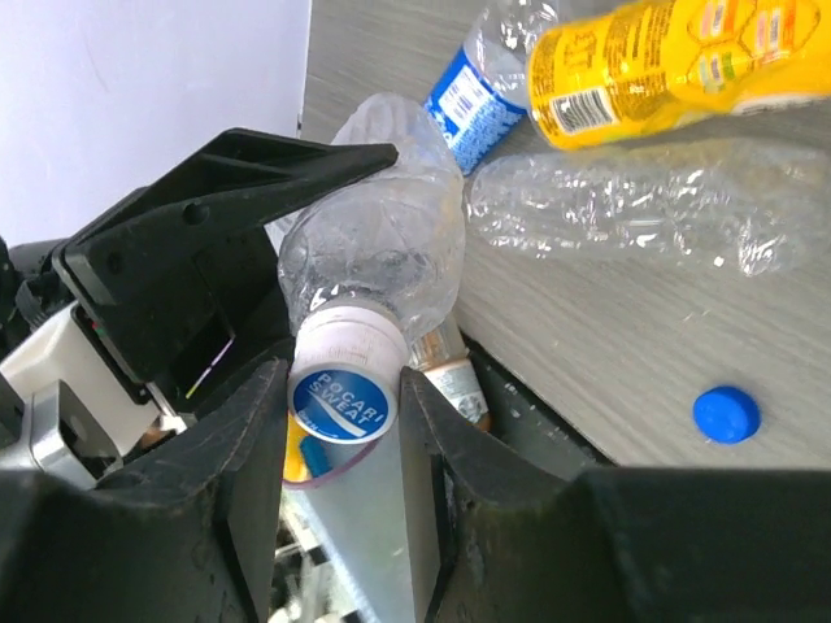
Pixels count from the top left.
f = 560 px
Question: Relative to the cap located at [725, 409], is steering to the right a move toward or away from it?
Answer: toward

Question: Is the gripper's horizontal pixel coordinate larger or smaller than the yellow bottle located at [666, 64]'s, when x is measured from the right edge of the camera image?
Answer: larger

